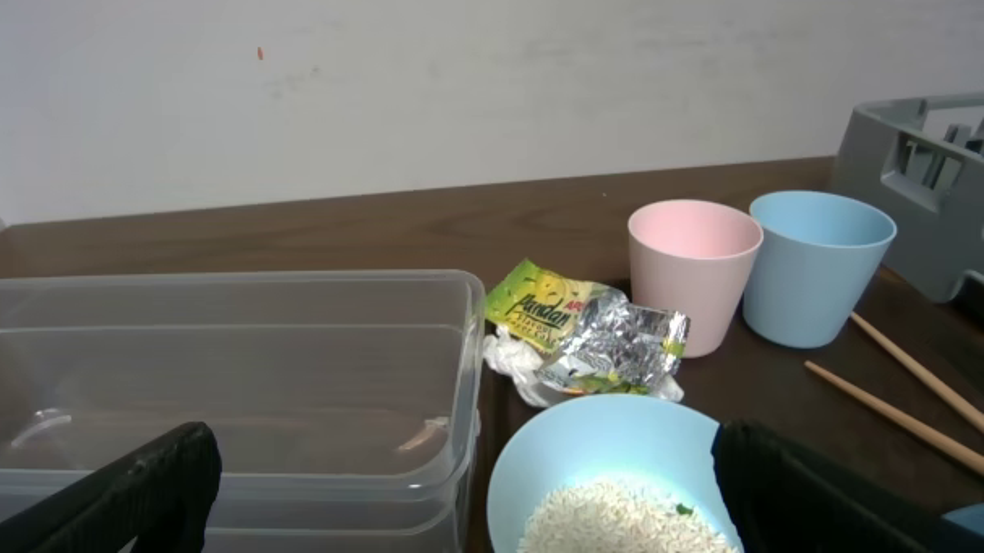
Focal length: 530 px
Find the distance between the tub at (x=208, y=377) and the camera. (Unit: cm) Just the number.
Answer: 32.1
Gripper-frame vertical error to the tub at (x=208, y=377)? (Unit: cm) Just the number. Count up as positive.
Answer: -13.3
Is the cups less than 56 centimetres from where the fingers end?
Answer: yes
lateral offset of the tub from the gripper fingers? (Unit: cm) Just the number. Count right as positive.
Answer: -16.0
